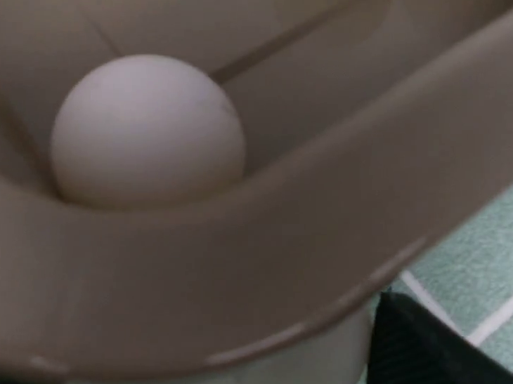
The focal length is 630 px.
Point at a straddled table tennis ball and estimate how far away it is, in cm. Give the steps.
Position in the image: (148, 149)
Opposite edges: (51, 141), (239, 121)
Size in pixels = sqrt((239 - 51)^2 + (141 - 121)^2) = 189 px
Physical size: about 3.8 cm
Depth = focal length * physical size / size in pixels = 630 * 3.8 / 189 = 12.7 cm
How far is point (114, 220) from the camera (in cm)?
5.6
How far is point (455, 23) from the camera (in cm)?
18.7
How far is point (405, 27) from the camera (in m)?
0.184
